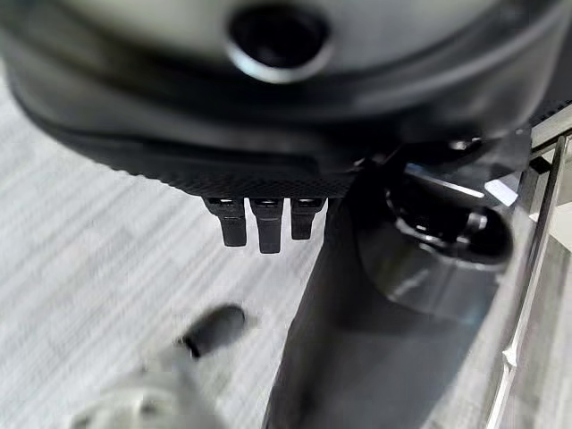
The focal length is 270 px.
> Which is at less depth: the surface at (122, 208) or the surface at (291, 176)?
surface at (291, 176)
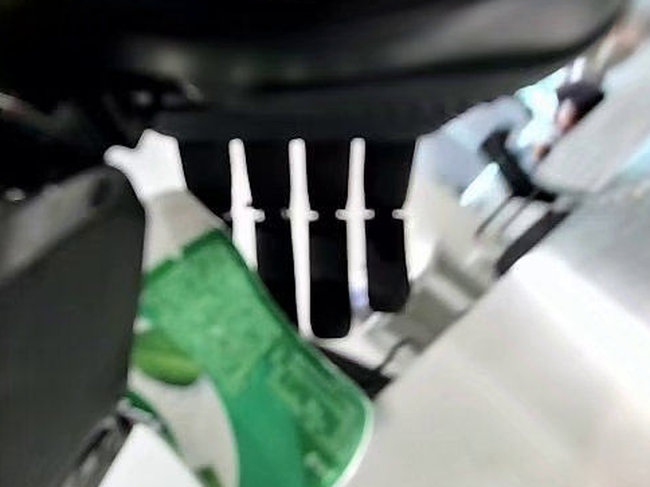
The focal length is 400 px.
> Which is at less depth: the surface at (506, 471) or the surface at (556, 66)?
surface at (556, 66)
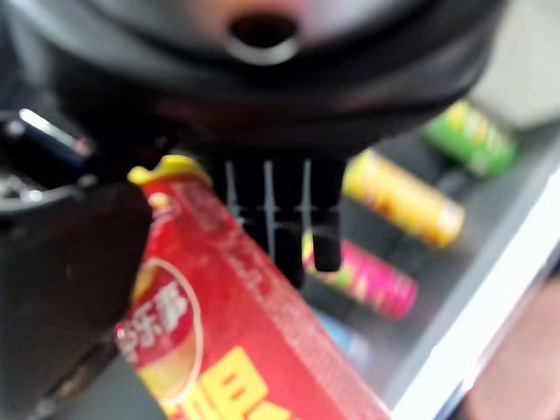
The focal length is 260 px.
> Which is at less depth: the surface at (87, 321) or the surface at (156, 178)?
surface at (87, 321)
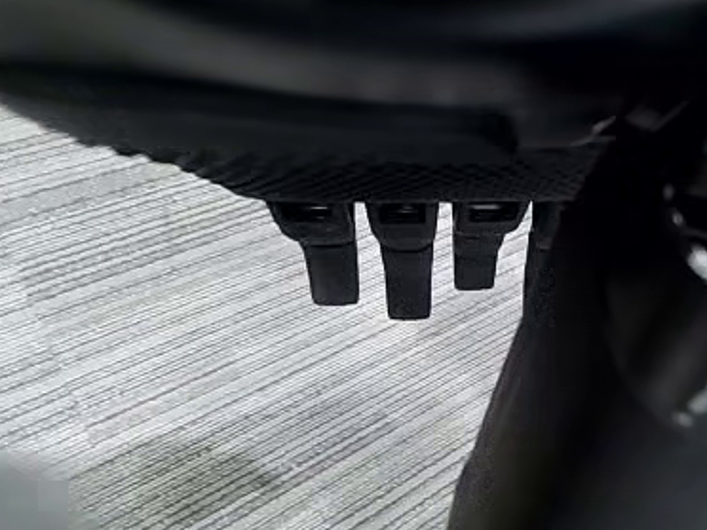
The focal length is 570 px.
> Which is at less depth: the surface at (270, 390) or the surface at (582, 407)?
surface at (582, 407)
